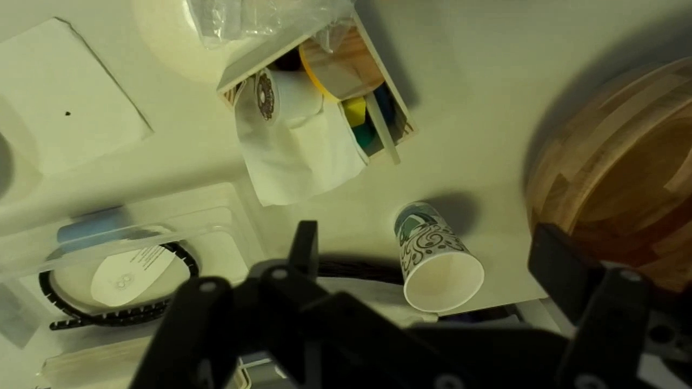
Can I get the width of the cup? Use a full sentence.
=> The cup is roughly 7.6 cm across.
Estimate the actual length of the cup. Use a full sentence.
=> The length of the cup is about 12.2 cm.
